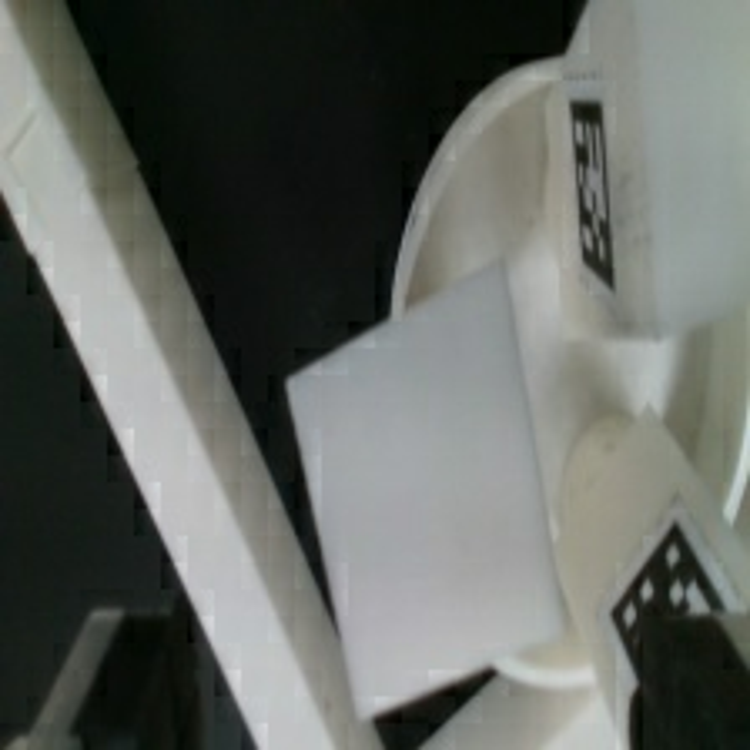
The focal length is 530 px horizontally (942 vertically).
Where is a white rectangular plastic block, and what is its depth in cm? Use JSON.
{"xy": [416, 433], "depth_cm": 8.2}
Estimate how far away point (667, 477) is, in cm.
13.3
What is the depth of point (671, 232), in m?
0.078
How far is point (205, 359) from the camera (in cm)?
17.0
